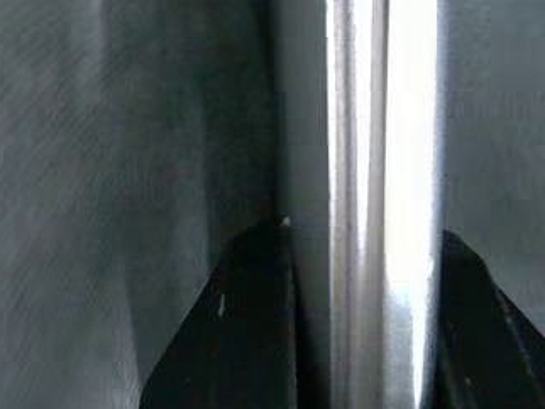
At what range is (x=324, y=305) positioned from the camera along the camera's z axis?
0.07m

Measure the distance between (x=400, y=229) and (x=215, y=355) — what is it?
0.89 inches

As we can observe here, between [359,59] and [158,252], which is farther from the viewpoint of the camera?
[158,252]

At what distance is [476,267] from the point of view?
8.0cm

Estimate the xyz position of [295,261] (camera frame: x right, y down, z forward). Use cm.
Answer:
(0.3, 0.7, 7.8)

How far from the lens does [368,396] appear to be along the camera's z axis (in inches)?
2.54

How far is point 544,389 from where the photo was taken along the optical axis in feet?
0.22

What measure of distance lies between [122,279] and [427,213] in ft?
0.16

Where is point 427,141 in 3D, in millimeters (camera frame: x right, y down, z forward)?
(14, -6, 60)

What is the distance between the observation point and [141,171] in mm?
92

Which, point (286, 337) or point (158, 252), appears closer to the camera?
point (286, 337)

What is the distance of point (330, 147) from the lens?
6.3 centimetres

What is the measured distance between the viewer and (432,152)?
61mm

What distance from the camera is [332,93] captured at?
0.201 ft

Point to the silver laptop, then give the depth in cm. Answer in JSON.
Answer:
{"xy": [363, 22], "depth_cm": 5.9}

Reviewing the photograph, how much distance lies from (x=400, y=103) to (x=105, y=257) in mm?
49
